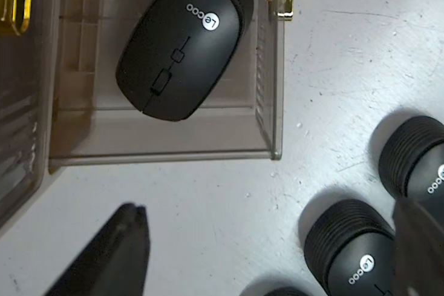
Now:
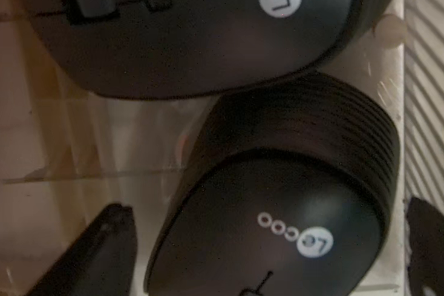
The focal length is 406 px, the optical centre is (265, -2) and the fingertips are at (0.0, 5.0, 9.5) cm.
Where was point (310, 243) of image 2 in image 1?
[208, 21]
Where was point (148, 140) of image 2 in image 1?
[126, 2]
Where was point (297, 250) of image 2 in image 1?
[202, 24]
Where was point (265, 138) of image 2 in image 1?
out of view
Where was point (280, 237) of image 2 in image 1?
[195, 16]
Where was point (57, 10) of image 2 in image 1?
out of view
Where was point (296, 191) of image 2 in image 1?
out of view
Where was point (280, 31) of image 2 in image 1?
out of view
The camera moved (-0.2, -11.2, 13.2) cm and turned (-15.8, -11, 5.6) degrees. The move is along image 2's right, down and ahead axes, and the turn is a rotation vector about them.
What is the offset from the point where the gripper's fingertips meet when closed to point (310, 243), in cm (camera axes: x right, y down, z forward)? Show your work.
In image 1: (208, 21)
Lens distortion: small
With the camera's turn undone = (208, 21) rotated by (15.8, 11, -5.6) degrees = (283, -91)
Shift in y = -91 - 243 = -334 px
Pixels from centre = -91 - (-2) = -89 px
Depth = (focal length * move down - pixels from centre * move ahead) / shift = (406 * (-11.2) - (-89) * 13.2) / (-334) = (-4547.2 - (-1174.8)) / (-334) = -3372.4 / (-334) = 10.1 cm
Right of the camera ~ 1.1 cm
Down from the camera ~ 5.7 cm
Offset = (right, down, depth) - fingertips = (1.1, 5.7, 10.1) - (0.0, 5.0, 9.5) = (1.1, 0.7, 0.6) cm
Between the fingers? yes
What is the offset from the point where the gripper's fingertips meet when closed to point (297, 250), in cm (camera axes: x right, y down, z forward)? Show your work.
In image 1: (202, 24)
Lens distortion: small
With the camera's turn undone = (202, 24) rotated by (15.8, 11, -5.6) degrees = (278, -87)
Shift in y = -87 - 250 = -337 px
Pixels from centre = -87 - (-2) = -85 px
Depth = (focal length * move down - pixels from centre * move ahead) / shift = (406 * (-11.2) - (-85) * 13.2) / (-337) = (-4547.2 - (-1122)) / (-337) = -3425.2 / (-337) = 10.2 cm
Right of the camera ~ 0.8 cm
Down from the camera ~ 5.9 cm
Offset = (right, down, depth) - fingertips = (0.8, 5.9, 10.2) - (0.0, 5.0, 9.5) = (0.8, 0.9, 0.7) cm
Between the fingers? maybe
